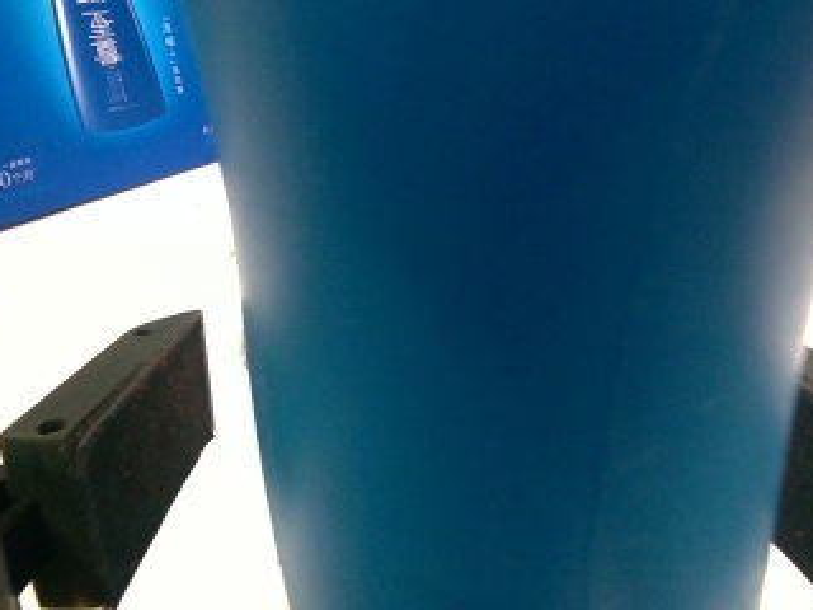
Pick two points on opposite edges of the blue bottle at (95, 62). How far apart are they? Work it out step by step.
Actual size ≈ 6.0 cm
Edges: (67, 70), (148, 49)
Apparent size = √((148 − 67)² + (70 − 49)²) = 84 px
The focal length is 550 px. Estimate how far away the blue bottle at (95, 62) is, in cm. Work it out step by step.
Depth = focal length × actual size / apparent size = 550 × 6.0 / 84 = 39.3 cm
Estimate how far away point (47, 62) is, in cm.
36.0
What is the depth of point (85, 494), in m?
0.062
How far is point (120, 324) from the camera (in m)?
0.252
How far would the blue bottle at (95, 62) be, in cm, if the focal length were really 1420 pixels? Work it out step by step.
Depth = focal length × actual size / apparent size = 1420 × 6.0 / 84 = 101.4 cm
